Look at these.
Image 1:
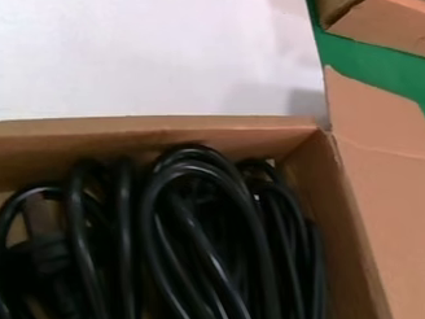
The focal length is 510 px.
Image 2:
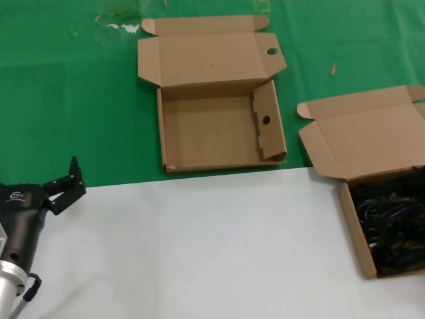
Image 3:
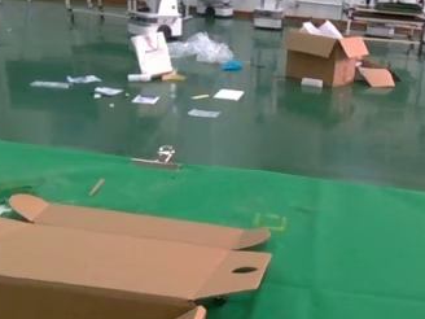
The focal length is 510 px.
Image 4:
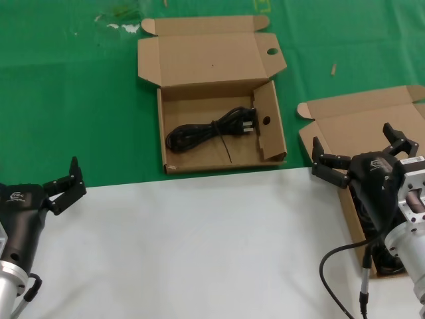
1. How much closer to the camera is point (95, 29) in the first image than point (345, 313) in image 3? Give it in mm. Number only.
182
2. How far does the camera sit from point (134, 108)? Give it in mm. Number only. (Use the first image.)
267
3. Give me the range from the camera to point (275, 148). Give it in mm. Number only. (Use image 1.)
260
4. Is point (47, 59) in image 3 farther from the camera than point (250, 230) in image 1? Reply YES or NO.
YES
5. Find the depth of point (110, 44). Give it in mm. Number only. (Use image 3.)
5159
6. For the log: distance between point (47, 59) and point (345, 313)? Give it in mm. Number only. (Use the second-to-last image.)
4417
